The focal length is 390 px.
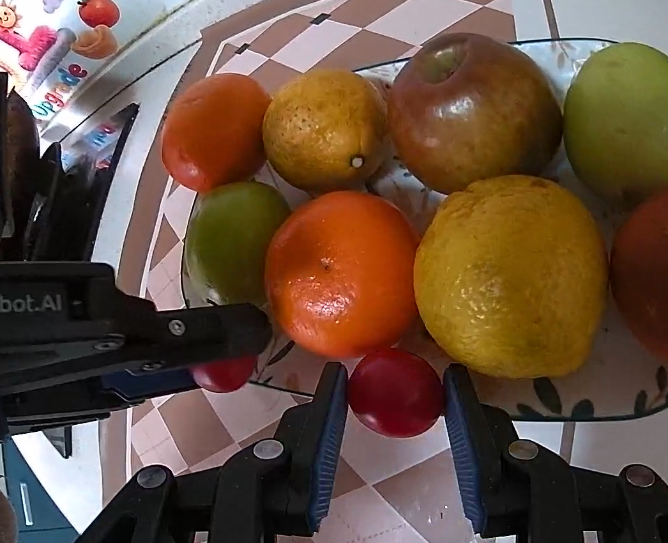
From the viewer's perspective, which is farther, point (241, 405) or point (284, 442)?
point (241, 405)

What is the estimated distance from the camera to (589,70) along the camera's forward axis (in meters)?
0.098

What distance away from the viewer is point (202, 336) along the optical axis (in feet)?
0.398

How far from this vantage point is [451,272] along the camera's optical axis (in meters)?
0.100

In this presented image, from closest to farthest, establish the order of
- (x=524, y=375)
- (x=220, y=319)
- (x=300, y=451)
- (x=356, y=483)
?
(x=300, y=451), (x=524, y=375), (x=220, y=319), (x=356, y=483)

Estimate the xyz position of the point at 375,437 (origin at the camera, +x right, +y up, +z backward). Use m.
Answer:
(0.017, -0.074, -0.165)

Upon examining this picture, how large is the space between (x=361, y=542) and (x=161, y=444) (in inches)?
6.22

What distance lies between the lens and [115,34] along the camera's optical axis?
368mm

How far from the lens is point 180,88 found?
1.141 feet

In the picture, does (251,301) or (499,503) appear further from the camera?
(251,301)

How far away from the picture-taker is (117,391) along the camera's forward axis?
135 millimetres

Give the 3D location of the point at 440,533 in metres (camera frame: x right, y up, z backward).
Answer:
(0.041, -0.113, -0.138)

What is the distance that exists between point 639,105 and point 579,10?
0.134 metres

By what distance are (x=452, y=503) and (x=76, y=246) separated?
44.1cm

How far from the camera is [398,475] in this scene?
0.507 ft

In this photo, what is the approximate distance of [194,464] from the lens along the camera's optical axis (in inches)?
8.64

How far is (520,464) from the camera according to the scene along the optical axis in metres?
0.065

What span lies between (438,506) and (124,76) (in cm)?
57.3

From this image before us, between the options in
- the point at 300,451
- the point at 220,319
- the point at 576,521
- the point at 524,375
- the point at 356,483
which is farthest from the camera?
the point at 356,483

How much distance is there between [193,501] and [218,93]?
168 millimetres

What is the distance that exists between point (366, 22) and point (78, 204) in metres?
0.391

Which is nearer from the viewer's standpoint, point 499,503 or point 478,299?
point 499,503

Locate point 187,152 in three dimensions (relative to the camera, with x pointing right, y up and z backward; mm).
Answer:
(-71, 56, -174)
